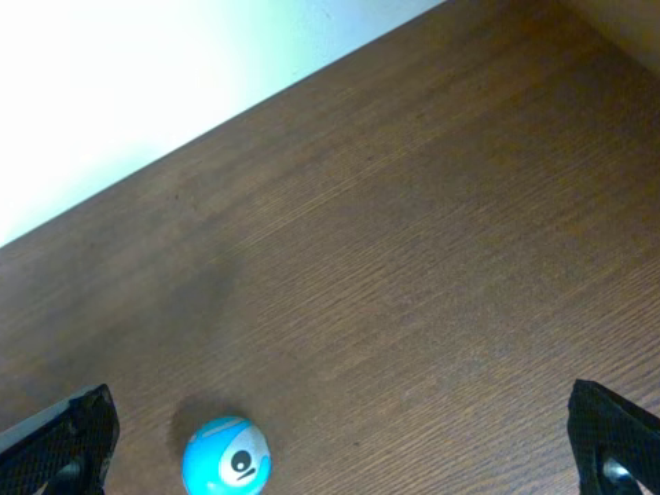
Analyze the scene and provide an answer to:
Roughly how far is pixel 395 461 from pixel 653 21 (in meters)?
0.437

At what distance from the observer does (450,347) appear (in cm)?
34.1

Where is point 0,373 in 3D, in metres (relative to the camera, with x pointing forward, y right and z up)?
(0.399, -0.297, -0.113)

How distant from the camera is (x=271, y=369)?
358 millimetres

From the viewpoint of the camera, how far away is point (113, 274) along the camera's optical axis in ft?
1.380

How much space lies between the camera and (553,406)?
0.312 metres

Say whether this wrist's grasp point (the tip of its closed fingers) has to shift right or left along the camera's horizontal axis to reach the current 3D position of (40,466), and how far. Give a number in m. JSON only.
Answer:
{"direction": "left", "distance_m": 0.049}

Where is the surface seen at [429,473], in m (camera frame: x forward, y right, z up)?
(0.309, 0.069, -0.157)

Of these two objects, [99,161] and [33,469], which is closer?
[33,469]

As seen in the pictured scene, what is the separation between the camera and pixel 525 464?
30.1 centimetres

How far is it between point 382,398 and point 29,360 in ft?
1.040

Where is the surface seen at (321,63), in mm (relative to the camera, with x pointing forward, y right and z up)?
(475, -9, 196)

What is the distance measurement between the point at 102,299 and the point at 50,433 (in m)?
0.372

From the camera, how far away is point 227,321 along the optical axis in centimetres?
38.1

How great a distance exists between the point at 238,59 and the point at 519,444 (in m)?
0.401

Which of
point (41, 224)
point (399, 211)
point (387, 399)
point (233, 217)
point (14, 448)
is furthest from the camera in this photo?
point (41, 224)

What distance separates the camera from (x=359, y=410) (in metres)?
0.333

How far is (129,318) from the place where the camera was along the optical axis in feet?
1.307

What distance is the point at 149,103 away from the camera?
0.414m

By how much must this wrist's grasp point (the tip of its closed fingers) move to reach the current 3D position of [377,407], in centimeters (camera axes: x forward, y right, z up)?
(23.7, 3.6, -8.5)

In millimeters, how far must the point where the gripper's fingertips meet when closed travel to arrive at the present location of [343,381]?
258

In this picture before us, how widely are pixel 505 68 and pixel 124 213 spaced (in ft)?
1.335

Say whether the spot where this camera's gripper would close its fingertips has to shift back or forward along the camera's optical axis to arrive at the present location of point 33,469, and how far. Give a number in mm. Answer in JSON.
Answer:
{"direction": "back", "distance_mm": 21}

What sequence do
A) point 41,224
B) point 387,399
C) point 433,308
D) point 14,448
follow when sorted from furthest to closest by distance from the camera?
point 41,224 → point 433,308 → point 387,399 → point 14,448

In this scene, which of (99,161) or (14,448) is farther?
(99,161)

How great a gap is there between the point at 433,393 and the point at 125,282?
29.0cm

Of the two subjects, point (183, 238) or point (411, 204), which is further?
point (183, 238)
